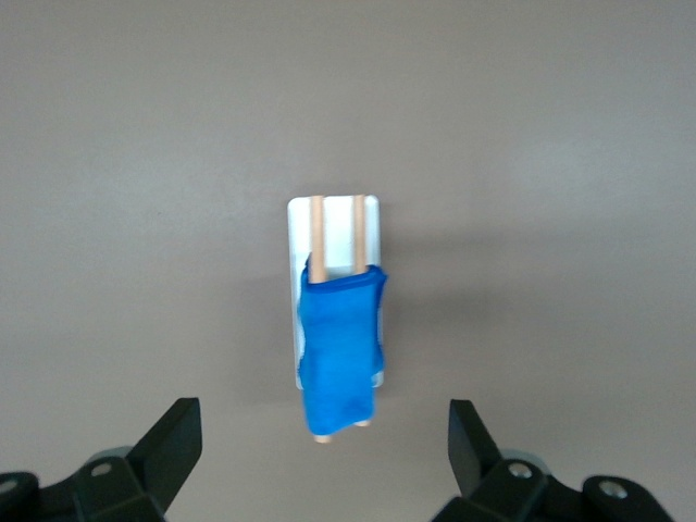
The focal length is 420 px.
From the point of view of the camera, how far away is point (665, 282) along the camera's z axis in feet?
1.824

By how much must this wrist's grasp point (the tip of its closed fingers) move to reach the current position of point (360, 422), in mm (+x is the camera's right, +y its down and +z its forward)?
(20, 101, 273)

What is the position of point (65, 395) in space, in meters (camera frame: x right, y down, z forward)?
(-0.357, 0.162, 0.522)

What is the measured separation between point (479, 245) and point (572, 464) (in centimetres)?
33.6

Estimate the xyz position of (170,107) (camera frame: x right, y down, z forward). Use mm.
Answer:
(-213, -187, 493)

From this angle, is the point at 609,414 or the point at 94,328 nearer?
the point at 94,328

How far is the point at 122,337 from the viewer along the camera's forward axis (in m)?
0.519

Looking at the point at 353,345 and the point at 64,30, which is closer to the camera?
the point at 353,345

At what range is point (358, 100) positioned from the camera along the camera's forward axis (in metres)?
0.506

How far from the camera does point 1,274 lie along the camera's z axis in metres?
0.501

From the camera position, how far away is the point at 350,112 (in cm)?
50.7

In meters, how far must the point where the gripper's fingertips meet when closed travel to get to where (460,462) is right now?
0.053

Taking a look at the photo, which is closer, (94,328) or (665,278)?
(94,328)

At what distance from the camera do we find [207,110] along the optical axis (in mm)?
496

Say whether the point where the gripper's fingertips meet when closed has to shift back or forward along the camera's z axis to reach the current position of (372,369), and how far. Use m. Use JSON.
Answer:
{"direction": "forward", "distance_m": 0.271}

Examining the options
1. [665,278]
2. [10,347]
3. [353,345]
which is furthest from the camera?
[665,278]

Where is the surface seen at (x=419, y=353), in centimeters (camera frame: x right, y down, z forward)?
(8.8, 11.4, 54.5)

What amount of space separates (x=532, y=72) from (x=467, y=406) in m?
0.500

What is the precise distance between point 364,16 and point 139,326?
464 mm

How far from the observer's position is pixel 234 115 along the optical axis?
1.637 ft

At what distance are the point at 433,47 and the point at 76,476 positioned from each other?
0.538m

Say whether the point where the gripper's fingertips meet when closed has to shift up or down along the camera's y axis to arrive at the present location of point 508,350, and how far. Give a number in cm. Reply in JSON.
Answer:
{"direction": "down", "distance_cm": 5.0}

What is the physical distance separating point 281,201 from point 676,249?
52.0cm

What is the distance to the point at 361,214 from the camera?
0.411m

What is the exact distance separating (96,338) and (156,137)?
257 mm

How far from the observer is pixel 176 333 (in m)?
0.523

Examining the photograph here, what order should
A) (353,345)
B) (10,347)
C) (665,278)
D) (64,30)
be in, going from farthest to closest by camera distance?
(665,278) > (10,347) > (64,30) > (353,345)
